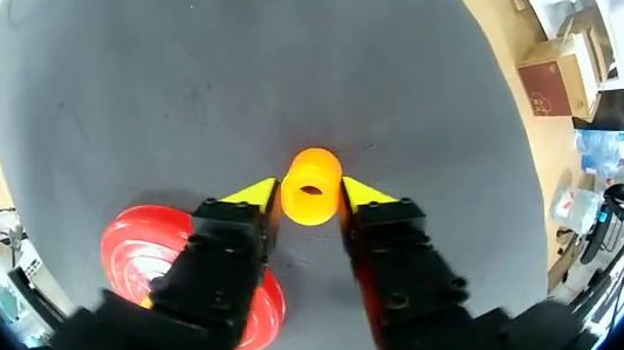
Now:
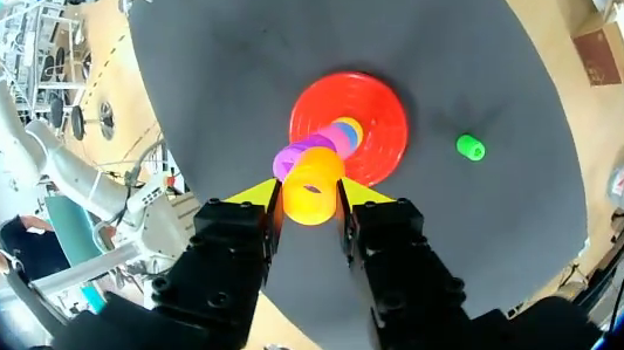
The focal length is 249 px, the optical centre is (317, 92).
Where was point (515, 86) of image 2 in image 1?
[486, 218]
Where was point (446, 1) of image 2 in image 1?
[375, 66]
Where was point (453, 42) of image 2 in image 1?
[380, 161]
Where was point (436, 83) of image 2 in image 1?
[333, 241]
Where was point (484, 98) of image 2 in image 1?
hidden
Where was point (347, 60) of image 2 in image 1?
[158, 184]
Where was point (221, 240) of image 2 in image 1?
on the gripper
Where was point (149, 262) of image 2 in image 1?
out of view
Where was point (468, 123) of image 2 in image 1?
hidden
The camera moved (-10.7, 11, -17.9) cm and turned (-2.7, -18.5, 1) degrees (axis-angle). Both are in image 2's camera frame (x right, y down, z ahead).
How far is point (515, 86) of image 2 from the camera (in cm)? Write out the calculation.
In image 1: (486, 218)
Lens distortion: too large to triangulate
Depth by eye: about 28.5 cm
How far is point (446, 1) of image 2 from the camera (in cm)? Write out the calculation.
In image 1: (375, 66)
Lens distortion: too large to triangulate
Depth by eye: about 31.6 cm
